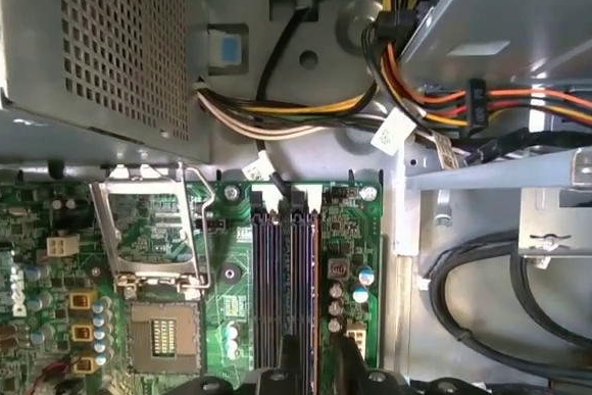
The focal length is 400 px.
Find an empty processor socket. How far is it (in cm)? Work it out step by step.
Position in the image: (163, 340)
Endpoints: (164, 304), (164, 372)
Apparent size = 372 - 304 = 68 px
Actual size ≈ 3.8 cm
Depth = focal length × actual size / apparent size = 400 × 3.8 / 68 = 22.4 cm
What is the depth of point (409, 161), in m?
0.212
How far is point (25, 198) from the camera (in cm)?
21.7
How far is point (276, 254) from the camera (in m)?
0.211
